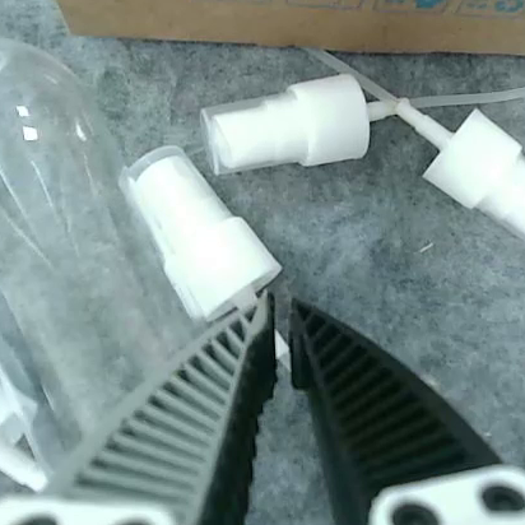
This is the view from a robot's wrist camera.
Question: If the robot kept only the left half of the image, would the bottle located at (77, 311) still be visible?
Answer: yes

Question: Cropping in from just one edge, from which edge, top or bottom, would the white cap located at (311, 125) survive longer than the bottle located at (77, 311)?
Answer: bottom

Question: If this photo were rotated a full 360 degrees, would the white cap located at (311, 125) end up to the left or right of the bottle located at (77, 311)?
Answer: right

